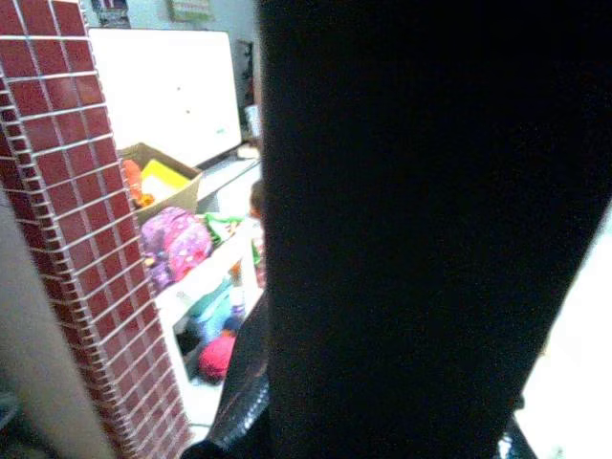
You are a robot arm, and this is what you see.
> Compare pixel (313, 337) with pixel (76, 167): which one is closer to the camera?
pixel (313, 337)
> Which sits in front relative to the camera, pixel (331, 343) or pixel (96, 316)?
pixel (331, 343)
> Please tell me the depth of pixel (21, 104) as seen from the camera. (Unit: m) Leave out the unit.
0.513
> Which has the larger distance to the camera, pixel (159, 407) or pixel (387, 315)?
pixel (159, 407)
> Checking: how far is pixel (331, 343) from pixel (387, 315)? (Unit: m) Leave out the unit.
0.010
